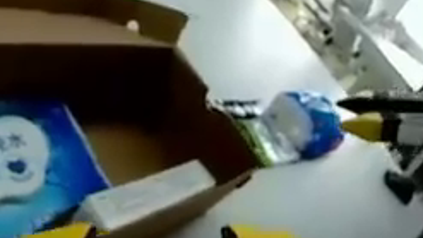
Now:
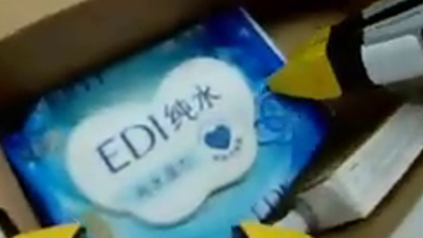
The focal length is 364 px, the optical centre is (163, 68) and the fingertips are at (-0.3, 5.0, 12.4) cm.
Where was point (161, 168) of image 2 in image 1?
out of view
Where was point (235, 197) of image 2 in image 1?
[19, 208]
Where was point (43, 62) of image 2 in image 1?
out of view
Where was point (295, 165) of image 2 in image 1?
[69, 202]
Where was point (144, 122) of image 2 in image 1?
out of view
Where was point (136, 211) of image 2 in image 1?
out of view
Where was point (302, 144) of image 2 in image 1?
[76, 192]
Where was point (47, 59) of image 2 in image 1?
out of view
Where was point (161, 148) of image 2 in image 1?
out of view
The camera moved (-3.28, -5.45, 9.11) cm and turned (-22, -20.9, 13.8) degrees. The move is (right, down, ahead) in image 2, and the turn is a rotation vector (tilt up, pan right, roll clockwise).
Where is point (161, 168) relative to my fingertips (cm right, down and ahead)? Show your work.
Same point in image 1: out of view, so can't triangulate
Depth by eye ≈ 18.1 cm
Right of the camera = (x - centre x) * depth / focal length = (161 - 163) * 18.1 / 364 = -0.1 cm
Down from the camera = (y - centre y) * depth / focal length = (168 - 68) * 18.1 / 364 = 5.0 cm
Offset = (right, down, depth) - fingertips = (-0.1, 5.0, 18.1) - (-0.3, 5.0, 12.4) = (0.2, 0.0, 5.7) cm
Between the fingers? no
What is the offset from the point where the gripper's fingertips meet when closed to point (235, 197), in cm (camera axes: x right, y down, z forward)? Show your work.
Same point in image 1: (19, 208)
Lens distortion: too large to triangulate
Depth by eye ≈ 17.9 cm
Right of the camera ≈ 3.8 cm
Down from the camera ≈ 6.7 cm
Offset = (right, down, depth) - fingertips = (3.8, 6.7, 17.9) - (-0.3, 5.0, 12.4) = (4.1, 1.7, 5.5) cm
Between the fingers? no
